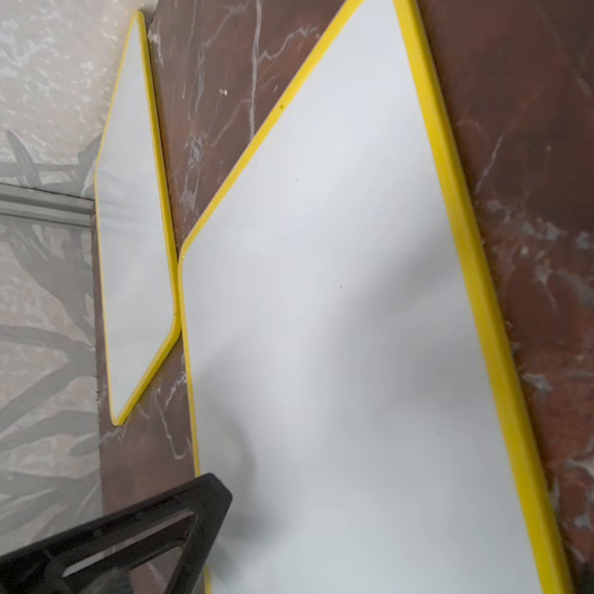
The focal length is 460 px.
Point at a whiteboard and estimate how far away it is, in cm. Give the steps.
Location: (134, 220)
Opposite edges: (122, 56), (146, 385)
Size in the image = √((146 - 122)² + (385 - 56)²) = 330 px
Actual size ≈ 29.7 cm
Distance = focal length · actual size / size in the image = 460 · 29.7 / 330 = 41.4 cm
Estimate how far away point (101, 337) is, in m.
0.50
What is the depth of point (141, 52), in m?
0.38
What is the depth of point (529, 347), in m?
0.11
